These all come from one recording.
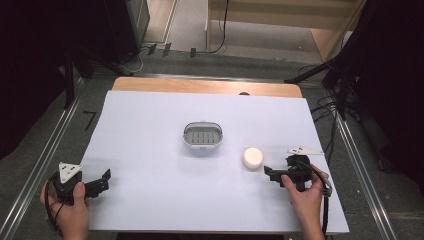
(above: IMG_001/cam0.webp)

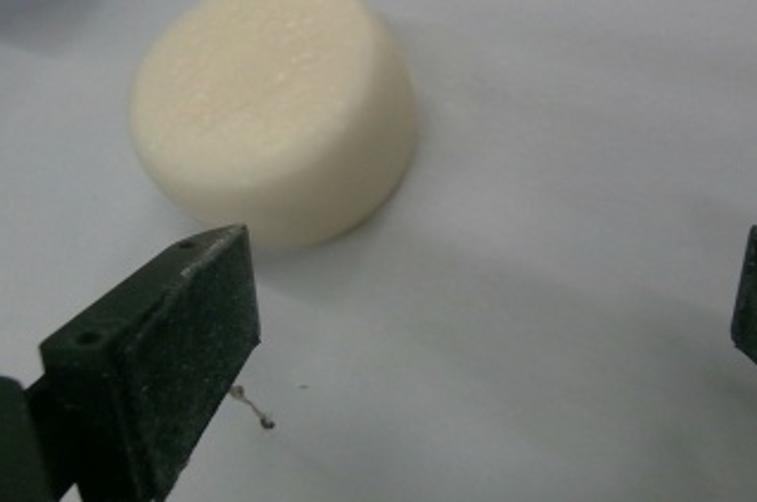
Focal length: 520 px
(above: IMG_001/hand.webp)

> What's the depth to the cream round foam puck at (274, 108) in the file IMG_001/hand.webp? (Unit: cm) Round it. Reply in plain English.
Estimated at 11 cm.
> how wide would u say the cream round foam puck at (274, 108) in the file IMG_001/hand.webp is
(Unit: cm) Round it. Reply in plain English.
That'd be about 6 cm.
